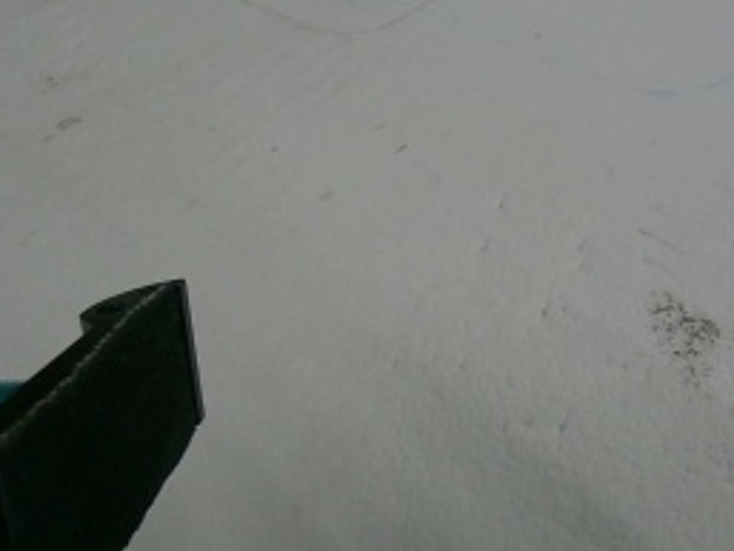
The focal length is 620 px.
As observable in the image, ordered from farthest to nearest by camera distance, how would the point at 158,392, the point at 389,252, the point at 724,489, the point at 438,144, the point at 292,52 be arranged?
1. the point at 292,52
2. the point at 438,144
3. the point at 389,252
4. the point at 724,489
5. the point at 158,392

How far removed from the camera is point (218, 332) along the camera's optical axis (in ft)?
0.56

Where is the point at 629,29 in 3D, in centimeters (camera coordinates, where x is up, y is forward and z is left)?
(10.1, 24.5, -10.8)

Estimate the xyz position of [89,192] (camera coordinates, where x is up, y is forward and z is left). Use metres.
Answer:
(0.028, 0.215, 0.091)

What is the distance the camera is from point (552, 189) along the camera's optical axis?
192 mm

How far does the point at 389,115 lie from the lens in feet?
0.74

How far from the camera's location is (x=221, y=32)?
27.4cm

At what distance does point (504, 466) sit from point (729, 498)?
0.05 meters

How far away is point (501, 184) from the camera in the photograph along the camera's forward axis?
0.645ft

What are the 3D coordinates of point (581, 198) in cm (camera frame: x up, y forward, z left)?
(2.4, 18.8, -6.7)

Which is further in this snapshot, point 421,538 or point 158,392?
point 421,538

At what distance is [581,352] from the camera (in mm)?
154

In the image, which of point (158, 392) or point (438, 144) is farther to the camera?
point (438, 144)

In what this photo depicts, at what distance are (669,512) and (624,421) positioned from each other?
0.02 metres

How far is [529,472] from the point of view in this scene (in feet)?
0.45

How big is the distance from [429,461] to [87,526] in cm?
8.7

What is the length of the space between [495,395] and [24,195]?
0.558ft

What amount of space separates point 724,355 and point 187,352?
0.427 feet

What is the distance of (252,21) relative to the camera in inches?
10.91

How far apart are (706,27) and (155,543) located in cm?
26.5

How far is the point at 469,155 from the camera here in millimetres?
207

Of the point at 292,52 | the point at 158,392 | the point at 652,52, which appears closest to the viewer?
the point at 158,392

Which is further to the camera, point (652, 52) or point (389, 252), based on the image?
point (652, 52)
